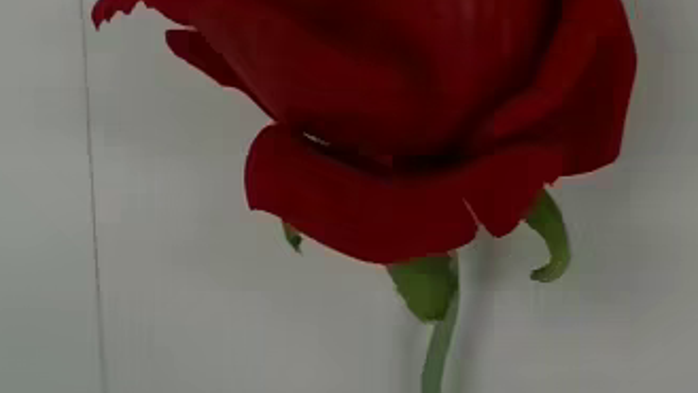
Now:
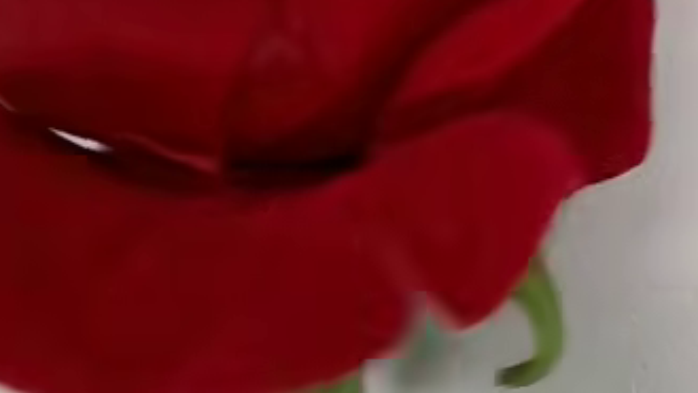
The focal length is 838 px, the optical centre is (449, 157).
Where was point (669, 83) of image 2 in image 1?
[654, 100]
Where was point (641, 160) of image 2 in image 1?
[637, 147]
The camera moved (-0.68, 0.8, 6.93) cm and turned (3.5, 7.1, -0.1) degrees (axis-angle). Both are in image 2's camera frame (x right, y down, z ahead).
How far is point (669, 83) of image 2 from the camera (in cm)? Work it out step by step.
Match in image 1: (654, 100)
Lens distortion: small
With the camera's turn undone = (654, 100) rotated by (-3.5, -7.1, 0.1) degrees = (546, 152)
Disparity in x = 546 - 669 = -123 px
Pixels from centre = 546 - 449 = 97 px
Depth = (focal length * move right - pixels from centre * move ahead) / disparity = (838 * (-0.68) - 97 * 6.93) / (-123) = (-569.84 - 672.21) / (-123) = -1242.05 / (-123) = 10.1 cm
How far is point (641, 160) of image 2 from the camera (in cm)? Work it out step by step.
Match in image 1: (637, 147)
Lens distortion: small
With the camera's turn undone = (637, 147) rotated by (-3.5, -7.1, 0.1) degrees = (530, 198)
Disparity in x = 530 - 641 = -111 px
Pixels from centre = 530 - 449 = 81 px
Depth = (focal length * move right - pixels from centre * move ahead) / disparity = (838 * (-0.68) - 81 * 6.93) / (-111) = (-569.84 - 561.33) / (-111) = -1131.17 / (-111) = 10.2 cm
